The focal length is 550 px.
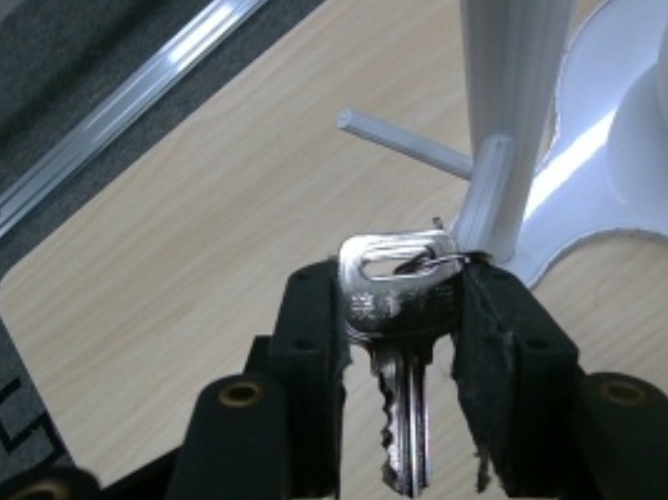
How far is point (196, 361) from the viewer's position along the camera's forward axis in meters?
0.351

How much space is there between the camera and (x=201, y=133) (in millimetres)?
385

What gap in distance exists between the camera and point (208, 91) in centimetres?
110.7

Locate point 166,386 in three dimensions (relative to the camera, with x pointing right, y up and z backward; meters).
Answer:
(-0.108, -0.088, -0.352)

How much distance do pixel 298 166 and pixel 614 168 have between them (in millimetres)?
190

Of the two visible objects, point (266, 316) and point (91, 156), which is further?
point (91, 156)

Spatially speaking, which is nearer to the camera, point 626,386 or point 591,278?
point 626,386

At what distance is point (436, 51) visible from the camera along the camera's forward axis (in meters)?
0.352

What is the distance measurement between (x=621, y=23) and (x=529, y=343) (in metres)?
0.311

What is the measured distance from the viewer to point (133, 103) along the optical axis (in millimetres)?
1127

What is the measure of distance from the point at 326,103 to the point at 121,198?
0.160 m

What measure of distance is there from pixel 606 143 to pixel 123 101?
1.045m

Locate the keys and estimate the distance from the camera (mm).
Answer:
(399, 311), 107 mm

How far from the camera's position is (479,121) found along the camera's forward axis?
4.97 inches

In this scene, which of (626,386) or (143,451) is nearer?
(626,386)

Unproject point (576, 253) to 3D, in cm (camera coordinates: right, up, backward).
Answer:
(13.9, -0.2, -30.5)

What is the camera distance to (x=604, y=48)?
0.312m

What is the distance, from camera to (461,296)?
108 mm
